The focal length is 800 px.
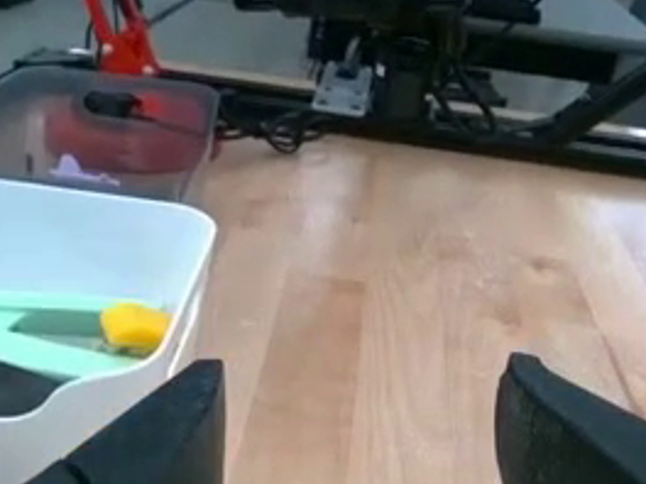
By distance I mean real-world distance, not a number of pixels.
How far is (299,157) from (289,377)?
1.047ft

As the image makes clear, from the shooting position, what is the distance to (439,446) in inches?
14.15

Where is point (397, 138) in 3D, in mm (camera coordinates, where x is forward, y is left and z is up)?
(747, -68, 97)

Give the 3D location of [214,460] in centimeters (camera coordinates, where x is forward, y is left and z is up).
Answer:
(9.2, 1.3, -2.6)

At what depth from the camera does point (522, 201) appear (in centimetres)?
64.7

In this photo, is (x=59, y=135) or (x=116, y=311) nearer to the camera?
(x=116, y=311)

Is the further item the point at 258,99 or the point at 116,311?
the point at 258,99

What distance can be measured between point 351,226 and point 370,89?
0.955 feet

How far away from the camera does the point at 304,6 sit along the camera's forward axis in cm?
55.3

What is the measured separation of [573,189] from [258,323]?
1.204 feet

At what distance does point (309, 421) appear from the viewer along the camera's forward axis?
36.3cm

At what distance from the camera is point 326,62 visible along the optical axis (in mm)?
907

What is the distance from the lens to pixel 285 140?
0.70 metres

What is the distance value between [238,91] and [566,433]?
0.72 metres

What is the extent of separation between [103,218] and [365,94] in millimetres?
470

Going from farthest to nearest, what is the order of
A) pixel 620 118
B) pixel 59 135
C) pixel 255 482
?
pixel 620 118 → pixel 59 135 → pixel 255 482

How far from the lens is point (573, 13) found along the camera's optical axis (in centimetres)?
113.6

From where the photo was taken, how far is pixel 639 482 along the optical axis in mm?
72

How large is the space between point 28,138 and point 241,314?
0.736 feet

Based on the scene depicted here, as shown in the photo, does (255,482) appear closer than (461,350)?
Yes

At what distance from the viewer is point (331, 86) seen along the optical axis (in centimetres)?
81.1

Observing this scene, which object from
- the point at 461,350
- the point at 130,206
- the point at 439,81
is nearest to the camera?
the point at 130,206

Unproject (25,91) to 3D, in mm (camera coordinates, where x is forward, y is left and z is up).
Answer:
(538, 206, 104)
